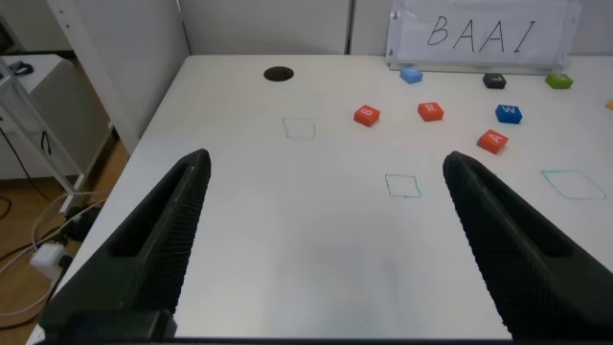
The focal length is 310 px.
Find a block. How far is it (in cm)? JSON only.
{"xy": [492, 142], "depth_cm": 44.4}
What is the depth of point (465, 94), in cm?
55.5
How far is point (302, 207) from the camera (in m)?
0.381
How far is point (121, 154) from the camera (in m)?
1.477
